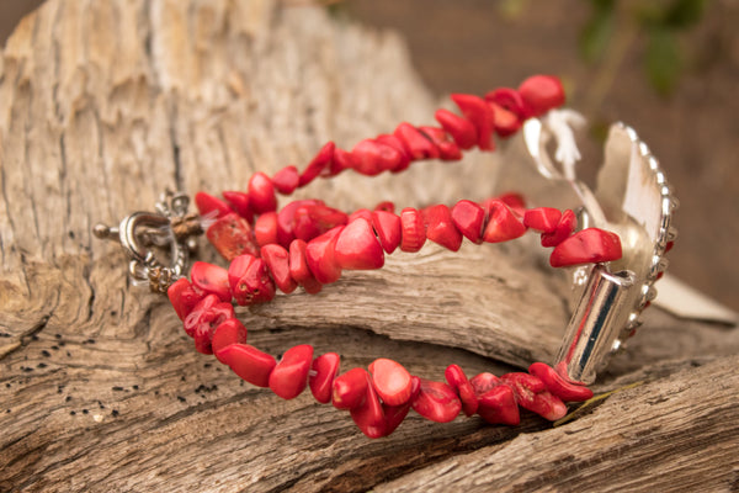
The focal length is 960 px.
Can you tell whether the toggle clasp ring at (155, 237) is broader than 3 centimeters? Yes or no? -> no
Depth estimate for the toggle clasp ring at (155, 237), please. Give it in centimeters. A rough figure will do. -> 14 centimeters
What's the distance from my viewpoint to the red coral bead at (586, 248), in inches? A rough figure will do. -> 5 inches
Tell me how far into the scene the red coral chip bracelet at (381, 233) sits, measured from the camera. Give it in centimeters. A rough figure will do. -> 12 centimeters
